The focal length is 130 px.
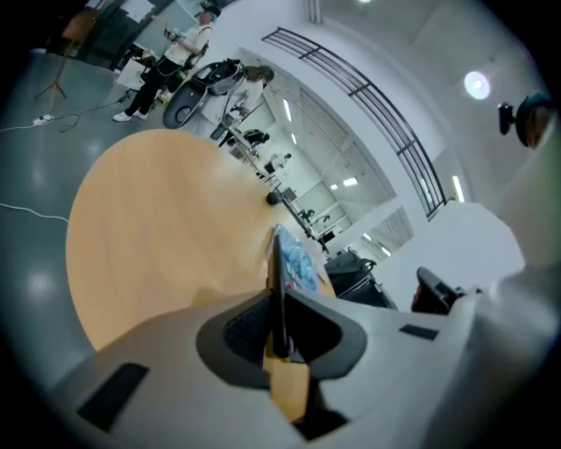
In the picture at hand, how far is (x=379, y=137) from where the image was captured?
5.802 feet

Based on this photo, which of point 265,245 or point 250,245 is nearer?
point 250,245

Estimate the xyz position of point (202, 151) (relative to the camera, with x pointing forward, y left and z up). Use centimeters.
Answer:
(39.9, 27.1, 25.8)

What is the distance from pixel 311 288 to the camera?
38.3 centimetres

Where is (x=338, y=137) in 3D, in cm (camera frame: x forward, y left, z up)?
(277.2, -150.6, 214.7)

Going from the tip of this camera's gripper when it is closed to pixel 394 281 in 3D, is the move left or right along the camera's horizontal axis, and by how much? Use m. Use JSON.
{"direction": "right", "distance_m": 1.919}

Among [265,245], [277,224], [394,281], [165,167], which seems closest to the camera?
[165,167]

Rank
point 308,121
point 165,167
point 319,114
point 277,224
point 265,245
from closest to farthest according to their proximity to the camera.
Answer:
1. point 165,167
2. point 265,245
3. point 277,224
4. point 319,114
5. point 308,121

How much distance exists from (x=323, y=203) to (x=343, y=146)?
240.2cm

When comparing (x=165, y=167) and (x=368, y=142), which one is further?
(x=368, y=142)

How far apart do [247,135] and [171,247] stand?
3879 millimetres

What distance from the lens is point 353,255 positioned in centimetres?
175.0

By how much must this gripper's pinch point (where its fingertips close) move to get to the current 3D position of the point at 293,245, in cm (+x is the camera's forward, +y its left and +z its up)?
(30.7, -4.0, -1.6)

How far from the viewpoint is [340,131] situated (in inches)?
99.01

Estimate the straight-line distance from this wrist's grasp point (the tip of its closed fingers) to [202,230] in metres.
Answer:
0.188

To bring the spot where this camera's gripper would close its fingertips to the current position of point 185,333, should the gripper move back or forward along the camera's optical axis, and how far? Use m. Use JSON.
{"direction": "back", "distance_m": 0.056}

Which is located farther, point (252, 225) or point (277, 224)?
point (277, 224)

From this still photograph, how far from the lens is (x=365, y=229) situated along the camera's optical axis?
2.172 metres

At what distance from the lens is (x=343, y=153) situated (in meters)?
3.055

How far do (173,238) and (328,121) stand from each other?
374.9 centimetres

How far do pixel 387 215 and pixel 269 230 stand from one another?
258.3 cm

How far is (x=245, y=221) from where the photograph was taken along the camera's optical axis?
367 millimetres

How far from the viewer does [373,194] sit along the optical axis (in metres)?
3.158

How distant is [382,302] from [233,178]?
59.75 inches

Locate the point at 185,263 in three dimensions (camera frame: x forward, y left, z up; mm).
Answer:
(158, 129, -56)

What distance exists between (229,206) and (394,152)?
2.925 meters

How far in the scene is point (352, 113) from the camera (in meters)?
1.772
